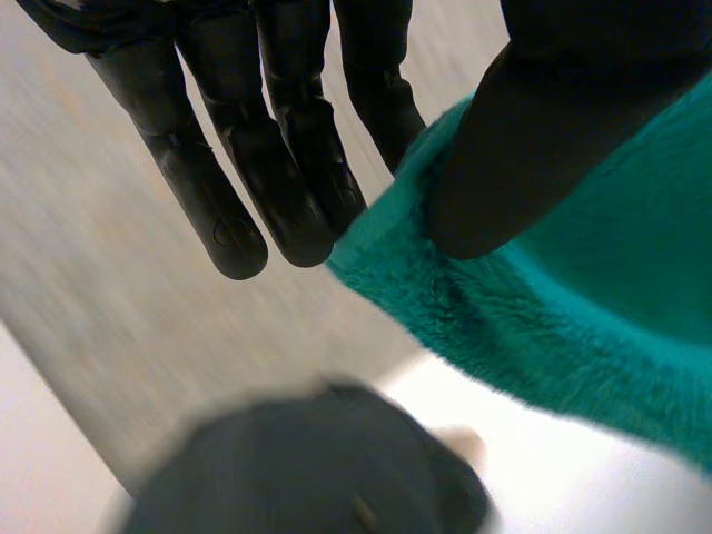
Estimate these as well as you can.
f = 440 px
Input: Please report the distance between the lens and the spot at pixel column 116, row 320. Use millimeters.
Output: It's about 612 mm away.
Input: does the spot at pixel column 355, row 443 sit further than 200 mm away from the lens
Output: Yes.
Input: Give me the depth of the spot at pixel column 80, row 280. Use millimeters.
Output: Roughly 598 mm.
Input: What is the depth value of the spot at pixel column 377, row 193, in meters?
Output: It's about 0.707 m away.
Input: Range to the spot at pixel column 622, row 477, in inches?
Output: Close to 13.1 in.
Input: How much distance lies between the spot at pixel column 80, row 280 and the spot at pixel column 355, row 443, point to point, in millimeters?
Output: Approximately 474 mm.
